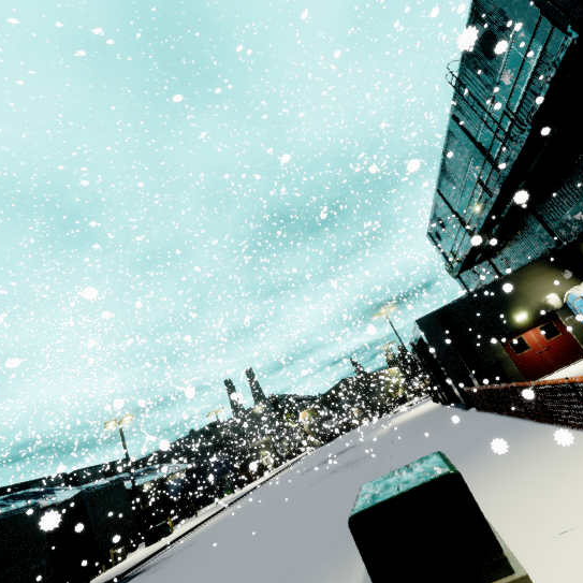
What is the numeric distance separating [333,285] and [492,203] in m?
10.4

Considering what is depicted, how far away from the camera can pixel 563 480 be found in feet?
15.2

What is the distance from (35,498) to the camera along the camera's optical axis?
26131 millimetres

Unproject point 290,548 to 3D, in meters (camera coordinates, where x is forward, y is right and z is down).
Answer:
(8.86, -0.01, 6.77)

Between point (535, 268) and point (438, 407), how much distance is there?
12.1m

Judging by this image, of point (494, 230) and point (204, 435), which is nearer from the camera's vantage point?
point (494, 230)

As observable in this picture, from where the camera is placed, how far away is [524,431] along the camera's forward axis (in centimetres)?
799

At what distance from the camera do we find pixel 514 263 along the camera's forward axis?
22197 mm

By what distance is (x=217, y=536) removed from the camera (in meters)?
16.8

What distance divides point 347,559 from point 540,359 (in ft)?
48.0

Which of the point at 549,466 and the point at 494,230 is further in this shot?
the point at 494,230

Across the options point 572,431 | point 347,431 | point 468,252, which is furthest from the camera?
point 347,431

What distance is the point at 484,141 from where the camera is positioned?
1919 centimetres

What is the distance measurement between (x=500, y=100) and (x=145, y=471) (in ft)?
180

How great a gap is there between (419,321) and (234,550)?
1290 centimetres

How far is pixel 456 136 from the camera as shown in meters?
21.1

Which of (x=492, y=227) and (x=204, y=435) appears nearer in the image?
(x=492, y=227)

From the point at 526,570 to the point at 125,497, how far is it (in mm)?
20826

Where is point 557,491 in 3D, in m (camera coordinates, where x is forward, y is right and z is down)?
(4.42, 3.59, 2.69)

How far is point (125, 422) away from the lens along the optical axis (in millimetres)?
30041

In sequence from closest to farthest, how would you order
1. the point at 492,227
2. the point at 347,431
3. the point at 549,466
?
the point at 549,466
the point at 492,227
the point at 347,431

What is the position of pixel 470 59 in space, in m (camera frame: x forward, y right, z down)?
(16.91, 8.86, -11.38)

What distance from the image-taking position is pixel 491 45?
15.2m
